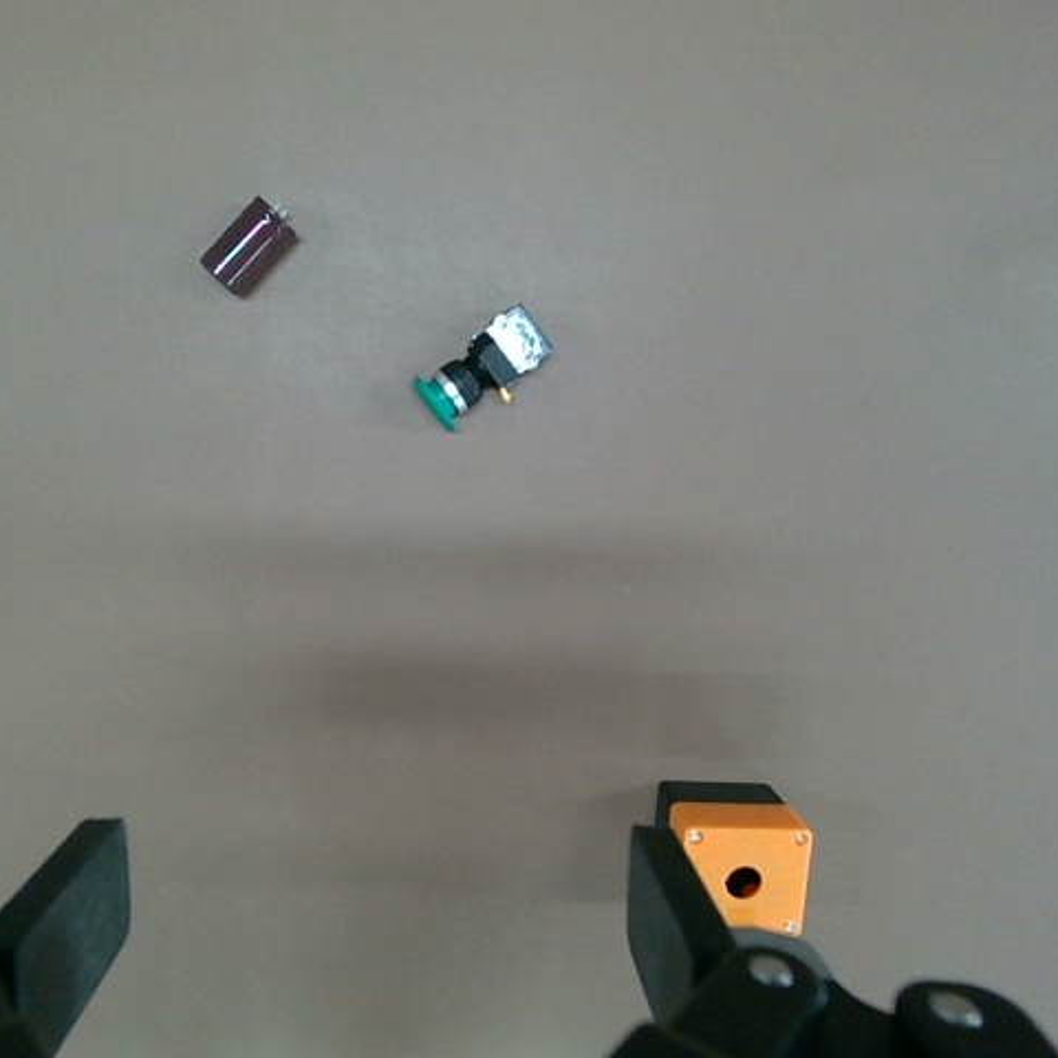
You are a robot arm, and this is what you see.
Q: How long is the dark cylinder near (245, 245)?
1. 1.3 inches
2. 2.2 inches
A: 2
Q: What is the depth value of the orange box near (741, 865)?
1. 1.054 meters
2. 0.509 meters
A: 2
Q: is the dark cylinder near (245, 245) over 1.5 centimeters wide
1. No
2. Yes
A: 2
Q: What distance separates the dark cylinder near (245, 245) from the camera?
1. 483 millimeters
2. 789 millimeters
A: 1
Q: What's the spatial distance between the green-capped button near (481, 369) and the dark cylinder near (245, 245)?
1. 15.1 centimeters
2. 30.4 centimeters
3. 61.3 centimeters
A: 1
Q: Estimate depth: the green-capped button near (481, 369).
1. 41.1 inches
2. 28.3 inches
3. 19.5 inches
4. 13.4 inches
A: 3
